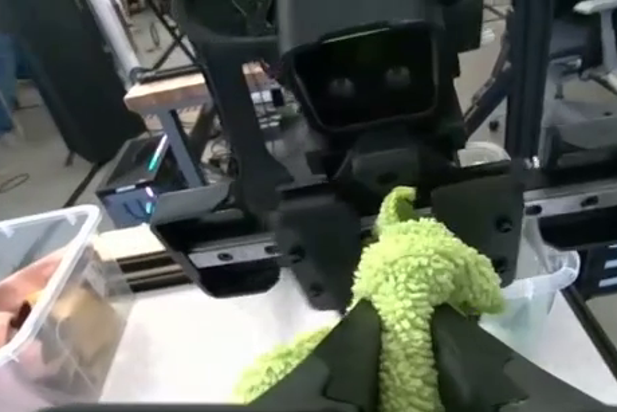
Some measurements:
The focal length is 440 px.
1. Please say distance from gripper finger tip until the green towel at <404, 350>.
24mm
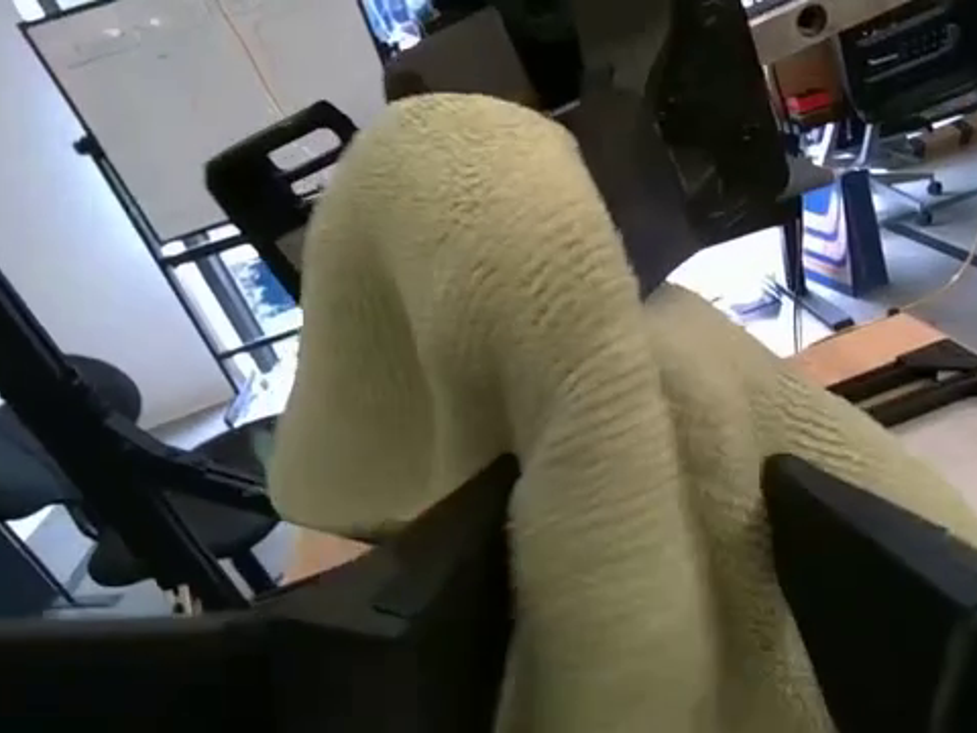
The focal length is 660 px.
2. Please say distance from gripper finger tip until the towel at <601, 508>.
27mm
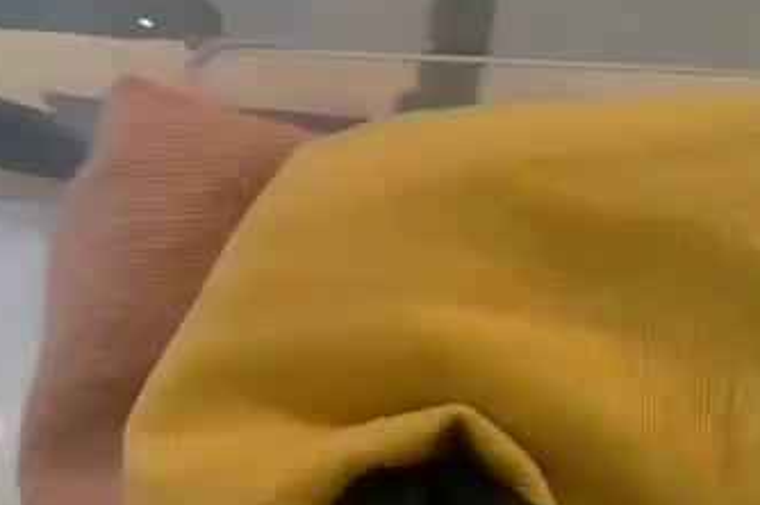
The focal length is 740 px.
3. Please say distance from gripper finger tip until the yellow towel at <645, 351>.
47mm
